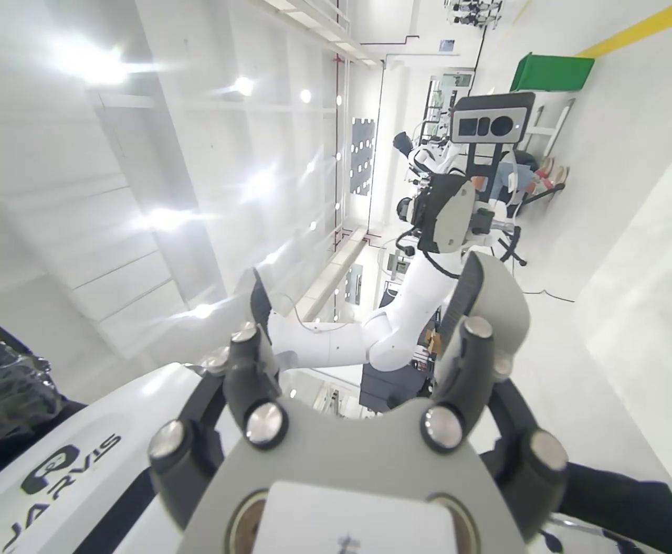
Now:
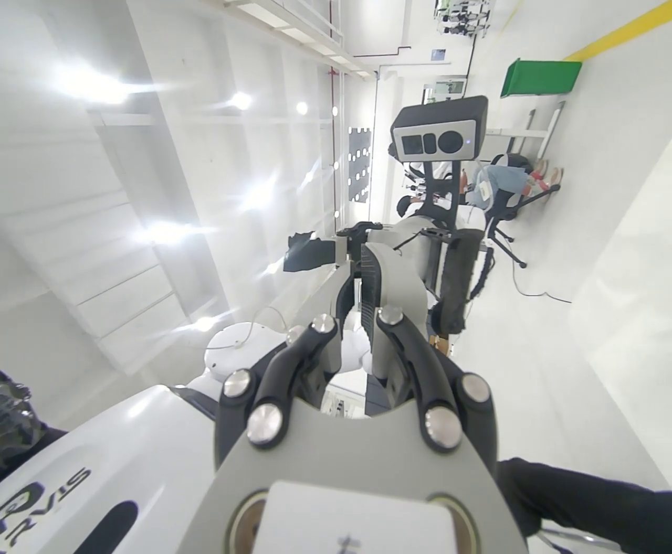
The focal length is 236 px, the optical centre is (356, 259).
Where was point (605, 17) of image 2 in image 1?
[619, 14]
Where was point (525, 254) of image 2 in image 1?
[526, 252]
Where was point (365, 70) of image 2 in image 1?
[372, 58]
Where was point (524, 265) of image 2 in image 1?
[524, 263]
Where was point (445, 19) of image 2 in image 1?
[456, 8]
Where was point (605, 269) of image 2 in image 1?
[614, 264]
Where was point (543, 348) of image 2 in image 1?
[538, 345]
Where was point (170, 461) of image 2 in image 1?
hidden
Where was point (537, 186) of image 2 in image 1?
[541, 184]
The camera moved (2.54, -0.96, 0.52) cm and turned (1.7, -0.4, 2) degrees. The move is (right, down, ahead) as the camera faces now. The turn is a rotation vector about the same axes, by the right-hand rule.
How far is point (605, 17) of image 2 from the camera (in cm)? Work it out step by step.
In image 1: (619, 14)
Lens distortion: too large to triangulate
Estimated depth ≈ 155.4 cm
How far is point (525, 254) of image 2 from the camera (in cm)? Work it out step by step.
In image 1: (526, 252)
Lens distortion: small
Without the rotation = (526, 252) rotated by (-1.7, 0.4, -2) degrees = (528, 253)
Parallax in x = 528 - 525 = 3 px, too small to triangulate
Estimated depth ≈ 211.0 cm
